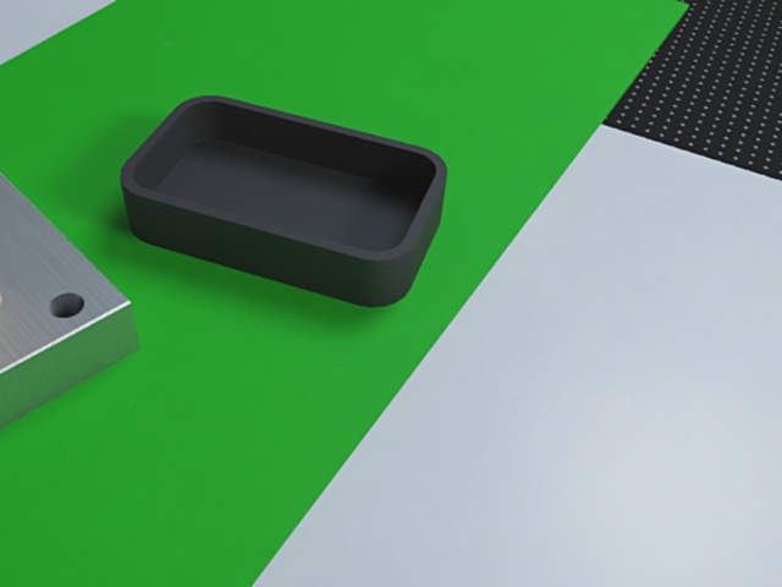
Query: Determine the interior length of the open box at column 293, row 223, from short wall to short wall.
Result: around 9.6 cm
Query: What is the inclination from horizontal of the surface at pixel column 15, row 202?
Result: around 0 degrees
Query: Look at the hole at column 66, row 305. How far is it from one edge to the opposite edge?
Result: around 1.0 cm
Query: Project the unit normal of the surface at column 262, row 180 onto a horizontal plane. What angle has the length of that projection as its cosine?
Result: around 90 degrees
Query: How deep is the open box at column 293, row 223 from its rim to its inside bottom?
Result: around 1.8 cm
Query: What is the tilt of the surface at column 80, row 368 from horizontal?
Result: around 90 degrees
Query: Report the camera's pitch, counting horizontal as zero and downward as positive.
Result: around 46 degrees
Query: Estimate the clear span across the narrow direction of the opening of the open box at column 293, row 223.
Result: around 5.5 cm
